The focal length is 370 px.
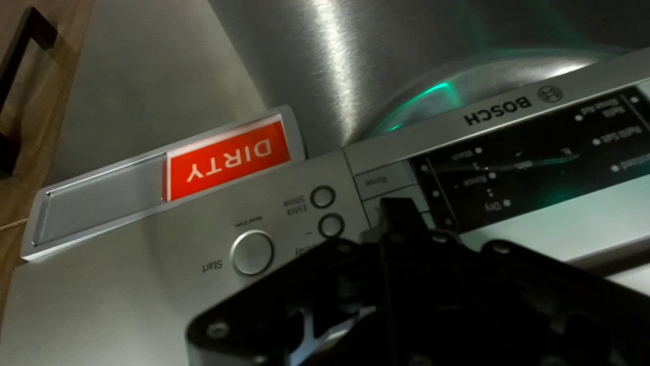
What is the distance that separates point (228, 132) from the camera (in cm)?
24.1

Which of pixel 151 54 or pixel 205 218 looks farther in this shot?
pixel 151 54

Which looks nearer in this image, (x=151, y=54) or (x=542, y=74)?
(x=542, y=74)

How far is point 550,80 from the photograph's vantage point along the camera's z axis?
198mm

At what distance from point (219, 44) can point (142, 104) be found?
0.263ft

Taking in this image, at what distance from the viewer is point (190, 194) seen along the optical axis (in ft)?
0.721

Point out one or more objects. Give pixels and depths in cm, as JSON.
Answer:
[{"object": "Start button", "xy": [252, 252], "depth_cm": 18.6}]

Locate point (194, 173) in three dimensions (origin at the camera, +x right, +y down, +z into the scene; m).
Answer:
(-0.081, -0.007, 0.228)

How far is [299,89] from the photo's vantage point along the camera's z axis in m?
0.259

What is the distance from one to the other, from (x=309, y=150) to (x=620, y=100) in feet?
0.538

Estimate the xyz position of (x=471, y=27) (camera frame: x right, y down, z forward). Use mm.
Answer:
(100, -109, 259)

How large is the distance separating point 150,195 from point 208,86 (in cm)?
10.0

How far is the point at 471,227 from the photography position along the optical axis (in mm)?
172

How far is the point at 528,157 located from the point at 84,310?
237 millimetres

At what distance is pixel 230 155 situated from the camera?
0.755 feet

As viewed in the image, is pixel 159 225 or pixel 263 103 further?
pixel 263 103

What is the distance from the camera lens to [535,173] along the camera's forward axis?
17.8 cm

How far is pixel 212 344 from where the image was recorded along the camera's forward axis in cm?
8.0
